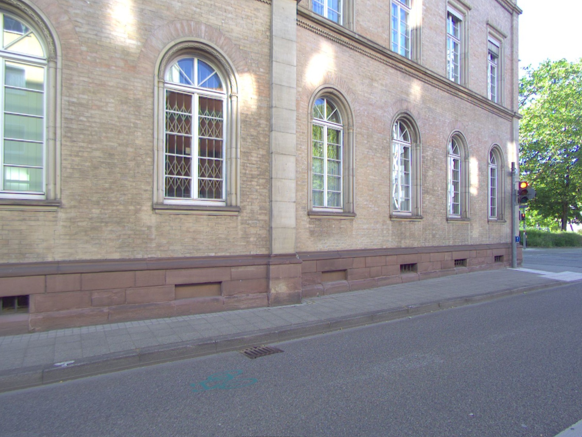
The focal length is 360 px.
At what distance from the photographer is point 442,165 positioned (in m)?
11.7

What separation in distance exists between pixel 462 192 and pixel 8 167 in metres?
12.7

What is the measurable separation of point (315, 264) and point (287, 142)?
2.61 m

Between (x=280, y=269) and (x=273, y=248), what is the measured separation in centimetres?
40

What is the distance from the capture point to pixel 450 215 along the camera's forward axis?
11.9m

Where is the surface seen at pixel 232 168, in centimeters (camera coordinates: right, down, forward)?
(-108, -88, 658)

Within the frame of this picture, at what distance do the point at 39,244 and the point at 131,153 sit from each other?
1.87 meters

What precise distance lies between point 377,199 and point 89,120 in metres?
6.88

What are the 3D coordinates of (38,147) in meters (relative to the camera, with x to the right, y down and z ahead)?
(-3.81, -1.03, 5.22)

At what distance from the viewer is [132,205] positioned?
5676 millimetres

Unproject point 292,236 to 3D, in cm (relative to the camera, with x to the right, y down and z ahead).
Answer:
(2, 35, 744)

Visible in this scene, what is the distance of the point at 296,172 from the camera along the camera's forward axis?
25.4 ft

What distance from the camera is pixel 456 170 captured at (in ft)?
42.0

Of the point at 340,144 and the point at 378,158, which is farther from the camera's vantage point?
the point at 378,158

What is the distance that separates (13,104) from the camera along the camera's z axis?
18.0 ft

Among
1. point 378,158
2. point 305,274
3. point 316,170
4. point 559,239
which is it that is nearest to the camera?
point 305,274

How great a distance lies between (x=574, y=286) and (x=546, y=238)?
86.0 feet

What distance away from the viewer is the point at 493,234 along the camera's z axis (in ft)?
46.4

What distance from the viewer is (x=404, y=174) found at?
1089 centimetres

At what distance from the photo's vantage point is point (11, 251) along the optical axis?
4.86 m

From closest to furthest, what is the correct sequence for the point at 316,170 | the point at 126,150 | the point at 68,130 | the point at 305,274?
the point at 68,130 → the point at 126,150 → the point at 305,274 → the point at 316,170

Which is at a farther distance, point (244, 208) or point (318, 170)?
point (318, 170)

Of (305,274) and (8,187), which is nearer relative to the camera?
(8,187)
